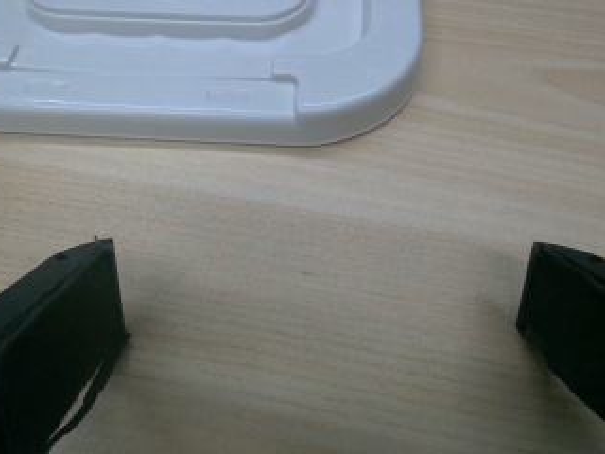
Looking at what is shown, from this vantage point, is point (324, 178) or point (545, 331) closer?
point (545, 331)

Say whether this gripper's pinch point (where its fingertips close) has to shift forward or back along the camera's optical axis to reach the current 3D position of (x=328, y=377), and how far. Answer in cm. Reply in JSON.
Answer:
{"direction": "back", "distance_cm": 2.0}

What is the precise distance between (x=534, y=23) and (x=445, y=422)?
0.141 metres

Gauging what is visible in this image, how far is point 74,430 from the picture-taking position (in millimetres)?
82

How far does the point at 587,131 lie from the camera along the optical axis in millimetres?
129

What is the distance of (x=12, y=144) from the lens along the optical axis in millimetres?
118

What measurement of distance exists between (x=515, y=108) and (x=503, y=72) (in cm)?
1.6

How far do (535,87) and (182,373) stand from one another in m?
0.137

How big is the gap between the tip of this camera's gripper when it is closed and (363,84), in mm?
49

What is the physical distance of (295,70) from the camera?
0.390 feet

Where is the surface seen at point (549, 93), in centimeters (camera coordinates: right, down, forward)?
(7.9, -4.3, 13.6)

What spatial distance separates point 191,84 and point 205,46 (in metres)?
0.021

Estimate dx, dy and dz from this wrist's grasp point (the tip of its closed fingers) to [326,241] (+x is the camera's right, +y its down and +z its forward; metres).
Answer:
(0.003, -0.003, -0.004)

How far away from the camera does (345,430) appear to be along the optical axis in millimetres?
88

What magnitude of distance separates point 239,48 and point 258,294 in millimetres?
80

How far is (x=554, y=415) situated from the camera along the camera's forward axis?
92mm

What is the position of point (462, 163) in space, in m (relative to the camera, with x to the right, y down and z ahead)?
(0.046, -0.018, 0.121)

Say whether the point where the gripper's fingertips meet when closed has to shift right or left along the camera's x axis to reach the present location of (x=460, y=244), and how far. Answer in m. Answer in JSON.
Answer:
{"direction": "right", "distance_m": 0.038}

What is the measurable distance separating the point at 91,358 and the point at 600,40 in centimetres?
18.4

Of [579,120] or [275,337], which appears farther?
[579,120]

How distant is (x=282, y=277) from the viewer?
103 mm

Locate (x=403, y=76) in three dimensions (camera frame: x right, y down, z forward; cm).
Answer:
(2.9, -4.4, 12.1)

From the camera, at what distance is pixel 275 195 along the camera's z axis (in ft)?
0.374

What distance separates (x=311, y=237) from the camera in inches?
4.28

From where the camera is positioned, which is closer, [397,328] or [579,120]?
[397,328]
